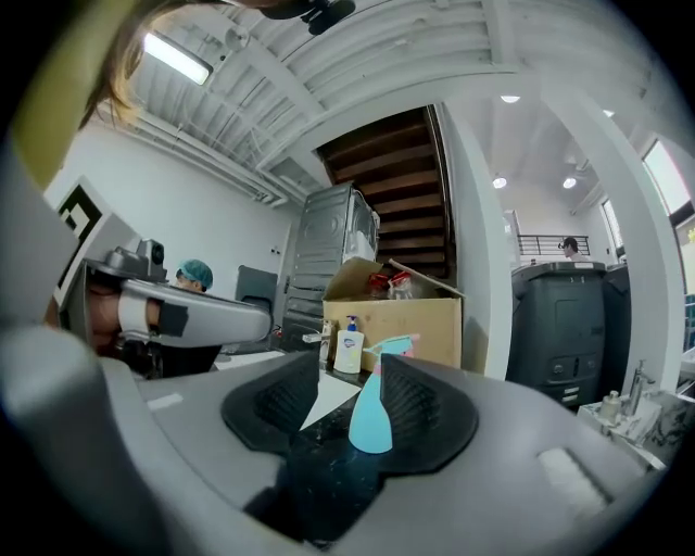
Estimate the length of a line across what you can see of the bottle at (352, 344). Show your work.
True span ≈ 9.0 cm
Edges: (336, 343), (362, 346)
Apparent span = √((362 − 336)² + (346 − 343)²) = 26 px
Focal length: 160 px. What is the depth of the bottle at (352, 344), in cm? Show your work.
Depth = focal length × true span / apparent span = 160 × 9.0 / 26 = 55.4 cm
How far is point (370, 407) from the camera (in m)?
0.220
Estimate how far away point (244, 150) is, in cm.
174.8
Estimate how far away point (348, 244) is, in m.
1.103
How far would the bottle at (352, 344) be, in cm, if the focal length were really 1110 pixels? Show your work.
Depth = focal length × true span / apparent span = 1110 × 9.0 / 26 = 384.2 cm
